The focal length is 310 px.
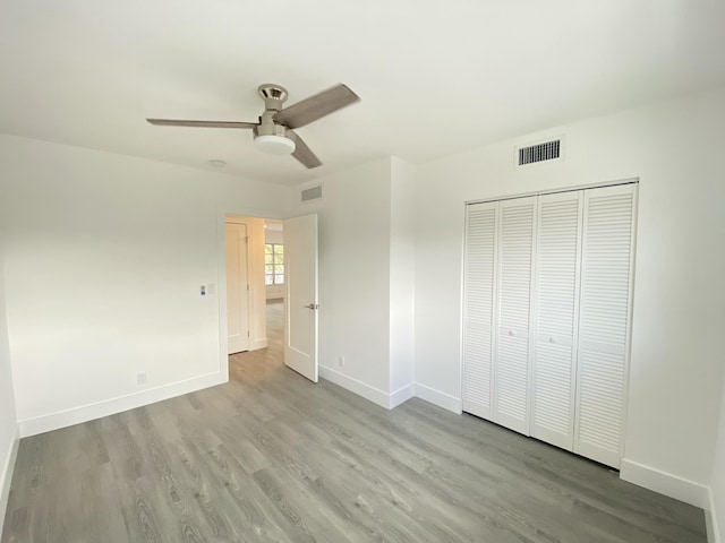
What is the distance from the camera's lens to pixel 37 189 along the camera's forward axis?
8.43ft

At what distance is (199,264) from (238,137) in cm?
159

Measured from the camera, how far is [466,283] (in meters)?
2.84

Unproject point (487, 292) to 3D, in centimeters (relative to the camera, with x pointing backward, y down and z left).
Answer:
(-271, 18, -110)

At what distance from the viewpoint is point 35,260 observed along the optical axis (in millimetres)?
2566

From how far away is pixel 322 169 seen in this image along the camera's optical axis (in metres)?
3.37

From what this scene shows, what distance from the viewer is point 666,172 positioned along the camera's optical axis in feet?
6.14

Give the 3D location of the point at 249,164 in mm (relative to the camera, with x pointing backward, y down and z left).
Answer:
(-3186, -1102, 1160)

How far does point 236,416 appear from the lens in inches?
113

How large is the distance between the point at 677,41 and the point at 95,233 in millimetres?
4144

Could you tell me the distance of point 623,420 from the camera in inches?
81.7

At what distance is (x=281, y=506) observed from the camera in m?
1.86

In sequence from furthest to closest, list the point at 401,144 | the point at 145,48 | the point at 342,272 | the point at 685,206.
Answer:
the point at 342,272 > the point at 401,144 > the point at 685,206 > the point at 145,48

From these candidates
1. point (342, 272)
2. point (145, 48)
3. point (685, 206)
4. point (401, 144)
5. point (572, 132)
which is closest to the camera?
point (145, 48)

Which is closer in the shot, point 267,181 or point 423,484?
point 423,484

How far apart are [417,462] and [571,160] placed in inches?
96.5

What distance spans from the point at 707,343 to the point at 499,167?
1.73 metres

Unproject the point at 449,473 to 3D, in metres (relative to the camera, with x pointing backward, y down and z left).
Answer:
(-2.14, 1.40, -0.60)

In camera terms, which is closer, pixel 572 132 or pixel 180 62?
pixel 180 62

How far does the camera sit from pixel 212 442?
2.49 m

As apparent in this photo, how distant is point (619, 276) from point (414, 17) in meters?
2.02

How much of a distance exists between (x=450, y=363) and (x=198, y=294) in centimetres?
277
